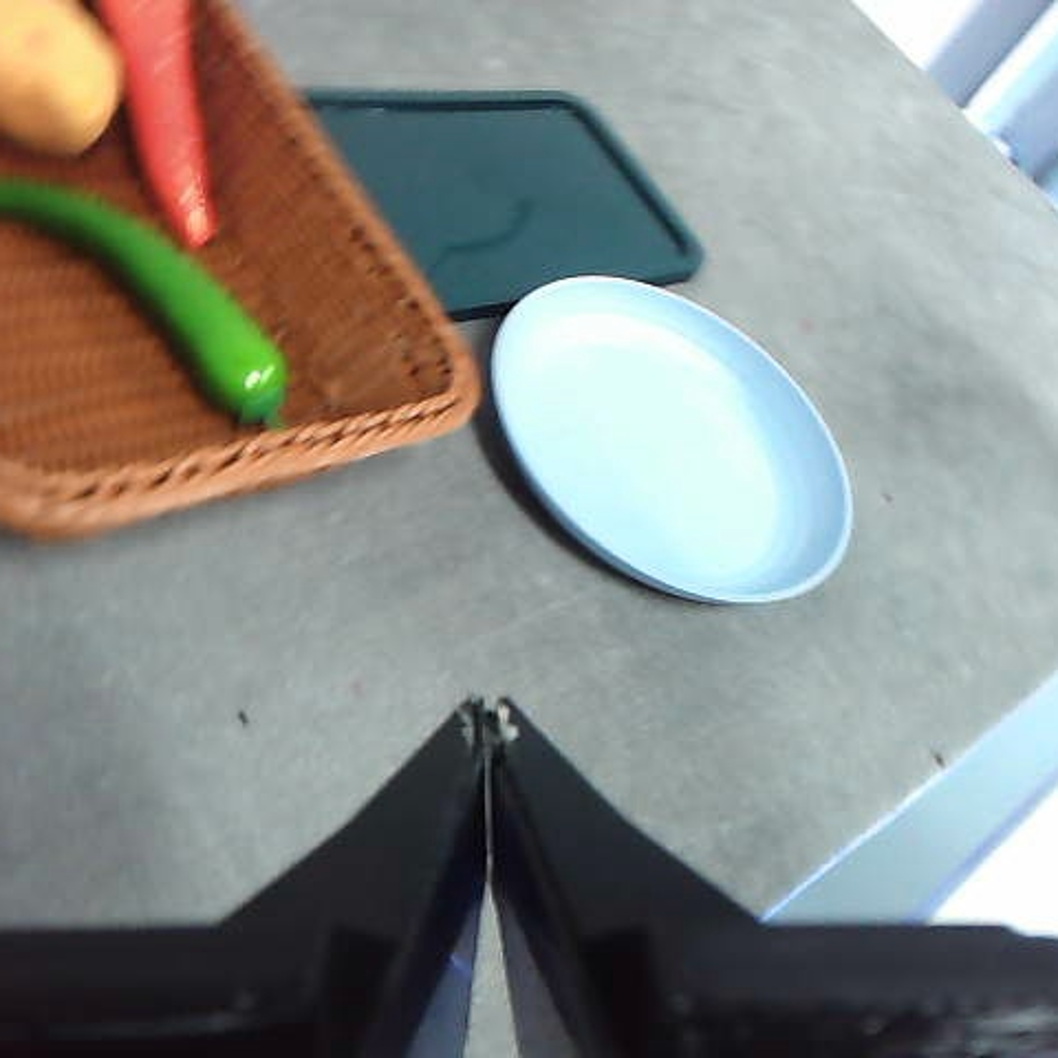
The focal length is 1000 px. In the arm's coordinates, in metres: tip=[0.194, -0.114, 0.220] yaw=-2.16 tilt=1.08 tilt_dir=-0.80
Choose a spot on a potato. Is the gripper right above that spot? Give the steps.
Potato: at (5, 67)
Spot straight below the gripper: below the picture
Gap right in the picture ≈ -0.146 m
Gap up in the picture ≈ 0.323 m
Picture right, in the arm's axes = (cos(yaw), sin(yaw)) = (cos(-2.16), sin(-2.16)) = (-0.556, -0.831)
Picture up, in the arm's axes = (-sin(yaw), cos(yaw)) = (0.831, -0.556)
Move = gap right × picture right + gap up × picture up = -0.146 × (-0.556, -0.831) + 0.323 × (0.831, -0.556) = (0.350, -0.058) m
New position = tip + move = (0.194, -0.114) + (0.350, -0.058) = (0.544, -0.172) m
Length of the move = √(0.350² + (-0.058)²) = 0.355 m
Lined up (within 0.02 m)? 0.355 ≥ 0.02, so no
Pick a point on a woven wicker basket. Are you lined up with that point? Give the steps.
Woven wicker basket: at (100, 331)
Spot straight below the gripper: below the picture
Gap right in the picture ≈ -0.092 m
Gap up in the picture ≈ 0.254 m
Picture right, in the arm's axes = (cos(yaw), sin(yaw)) = (cos(-2.16), sin(-2.16)) = (-0.556, -0.831)
Picture up, in the arm's axes = (-sin(yaw), cos(yaw)) = (0.831, -0.556)
Move = gap right × picture right + gap up × picture up = -0.092 × (-0.556, -0.831) + 0.254 × (0.831, -0.556) = (0.262, -0.065) m
New position = tip + move = (0.194, -0.114) + (0.262, -0.065) = (0.456, -0.179) m
Length of the move = √(0.262² + (-0.065)²) = 0.270 m
Lined up (within 0.02 m)? 0.270 ≥ 0.02, so no
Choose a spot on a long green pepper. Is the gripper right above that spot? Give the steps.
Long green pepper: at (131, 274)
Spot straight below the gripper: below the picture
Gap right in the picture ≈ -0.085 m
Gap up in the picture ≈ 0.269 m
Picture right, in the arm's axes = (cos(yaw), sin(yaw)) = (cos(-2.16), sin(-2.16)) = (-0.556, -0.831)
Picture up, in the arm's axes = (-sin(yaw), cos(yaw)) = (0.831, -0.556)
Move = gap right × picture right + gap up × picture up = -0.085 × (-0.556, -0.831) + 0.269 × (0.831, -0.556) = (0.271, -0.079) m
New position = tip + move = (0.194, -0.114) + (0.271, -0.079) = (0.465, -0.193) m
Length of the move = √(0.271² + (-0.079)²) = 0.282 m
Lined up (within 0.02 m)? 0.282 ≥ 0.02, so no
